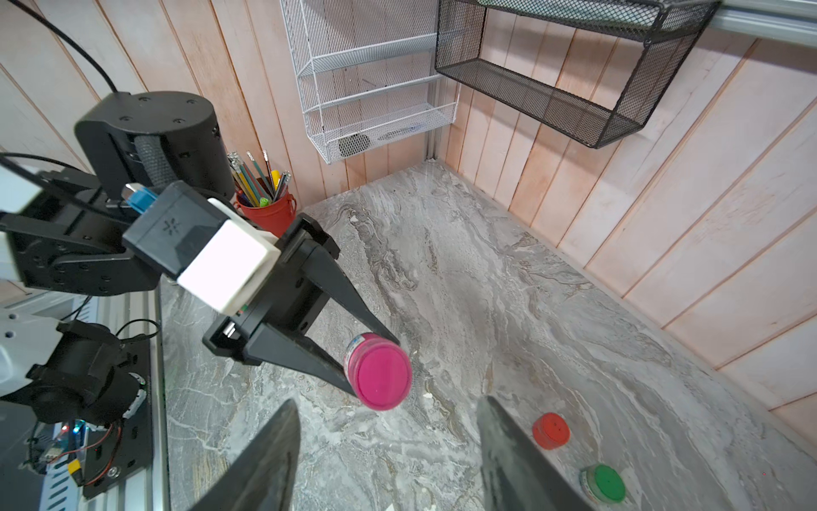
Question: Someone named the side of the red cap at pixel [551, 432] that the pink paint jar is on and got it right. Which side did they name, right or left?
Answer: left

Question: Suppose a lens blur is added that grows stronger with distance from the camera. Which of the red cap at pixel [551, 432] or the pink paint jar would be less blurred?
Answer: the pink paint jar

Question: For someone opposite the camera, to bring the lid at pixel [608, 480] closer to the pink paint jar, should I say move it to your left or right?
Answer: right

Question: In a selfie-style mirrored version of this photo, is the lid on the right side?
Answer: no

Question: If pixel size alone were used to judge real size, would that method overestimate or underestimate the red cap at pixel [551, 432] relative to the pink paint jar?
Answer: underestimate

